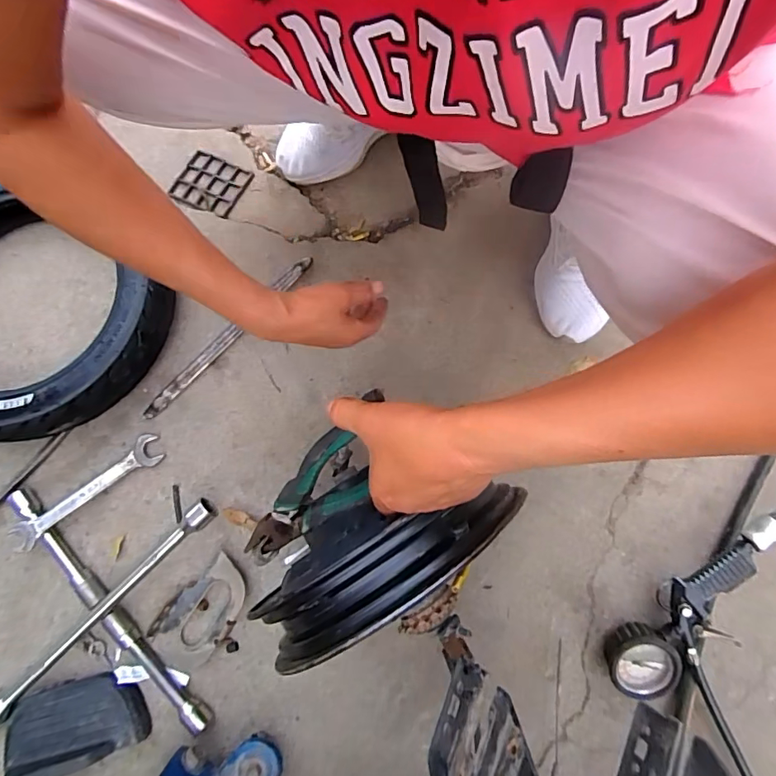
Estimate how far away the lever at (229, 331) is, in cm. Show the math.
Edges: (145, 417), (310, 257)
Actual size across the view ~ 29.8 cm
Apparent size = sqrt((310 - 145)**2 + (417 - 257)**2) = 230 px
Focal length ~ 480 px
Depth = focal length * actual size / apparent size = 480 * 29.8 / 230 = 62.2 cm
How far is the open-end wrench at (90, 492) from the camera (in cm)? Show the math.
Edges: (13, 534), (159, 436)
Actual size across the view ~ 21.0 cm
Apparent size = sqrt((159 - 13)**2 + (534 - 436)**2) = 176 px
Depth = focal length * actual size / apparent size = 480 * 21.0 / 176 = 57.3 cm
